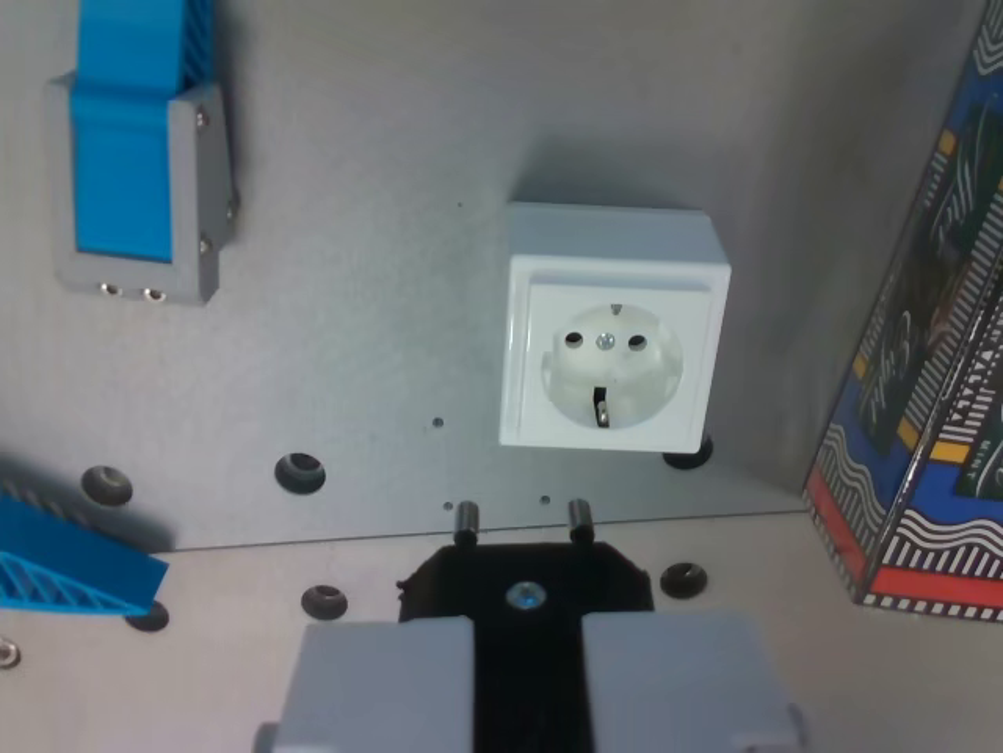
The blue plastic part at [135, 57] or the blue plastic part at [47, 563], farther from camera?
The blue plastic part at [47, 563]
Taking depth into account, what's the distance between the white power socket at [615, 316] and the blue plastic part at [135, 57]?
146 millimetres
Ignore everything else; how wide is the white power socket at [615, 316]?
59 millimetres
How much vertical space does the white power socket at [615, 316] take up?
50 millimetres
